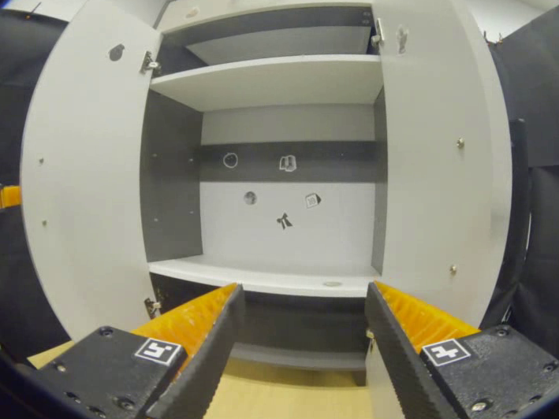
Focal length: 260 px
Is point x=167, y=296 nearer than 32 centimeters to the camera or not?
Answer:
no
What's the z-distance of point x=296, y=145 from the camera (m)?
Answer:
Somewhere near 0.669 meters.
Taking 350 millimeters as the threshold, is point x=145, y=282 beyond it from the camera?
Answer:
yes
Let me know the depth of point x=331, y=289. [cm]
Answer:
Approximately 42.4 centimeters.
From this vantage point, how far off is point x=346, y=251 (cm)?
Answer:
The depth is 68.3 centimeters.
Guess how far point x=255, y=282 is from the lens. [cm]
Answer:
Looks like 46.6 centimeters.
